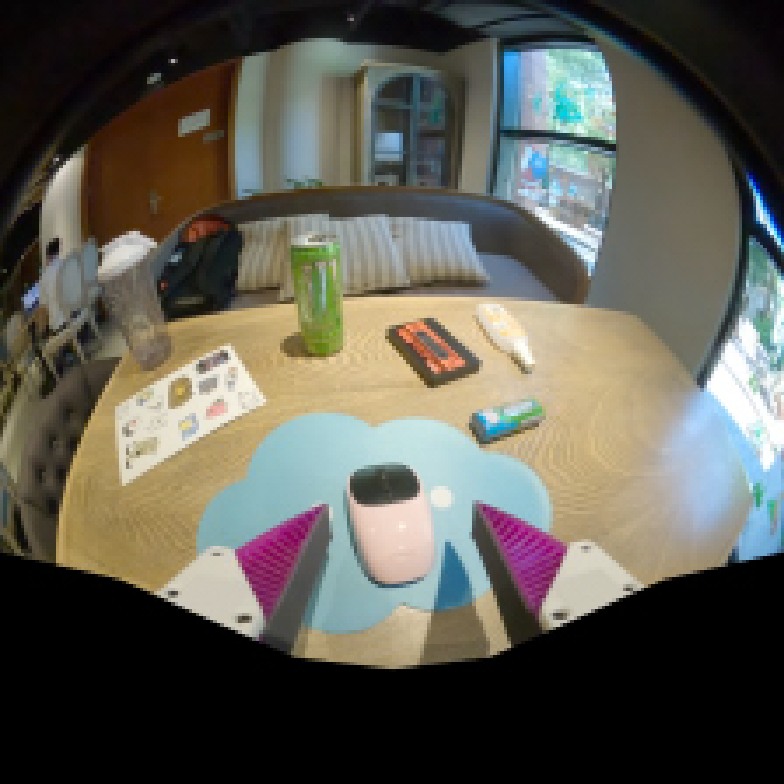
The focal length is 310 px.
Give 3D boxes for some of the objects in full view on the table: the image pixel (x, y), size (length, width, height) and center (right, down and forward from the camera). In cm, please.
- green battery-shaped pack: [491, 425], [8.9, 3.3, 2.1], [12.7, 3.2, 31.4] cm

